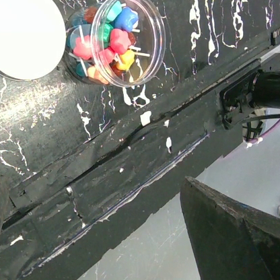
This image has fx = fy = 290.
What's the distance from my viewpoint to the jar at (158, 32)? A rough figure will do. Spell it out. twenty-nine centimetres
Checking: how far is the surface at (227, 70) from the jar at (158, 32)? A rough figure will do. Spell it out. twenty-four centimetres
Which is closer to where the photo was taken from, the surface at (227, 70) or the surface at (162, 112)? the surface at (162, 112)
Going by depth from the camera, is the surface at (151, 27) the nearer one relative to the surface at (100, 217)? yes
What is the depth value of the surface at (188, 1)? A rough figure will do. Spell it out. forty centimetres
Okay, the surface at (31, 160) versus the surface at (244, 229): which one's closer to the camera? the surface at (244, 229)
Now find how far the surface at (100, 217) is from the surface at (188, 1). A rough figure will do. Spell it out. thirty-one centimetres
